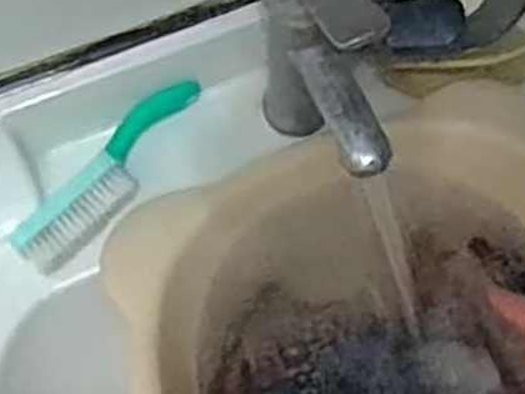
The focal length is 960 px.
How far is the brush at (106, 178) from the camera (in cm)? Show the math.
Edge pixels: (199, 82), (25, 260)
Actual size parallel to the image plane ≈ 16.7 cm
Size in pixels = √((199 − 25)² + (260 − 82)²) = 249 px
Distance = focal length × actual size / size in pixels = 960 × 16.7 / 249 = 64.4 cm
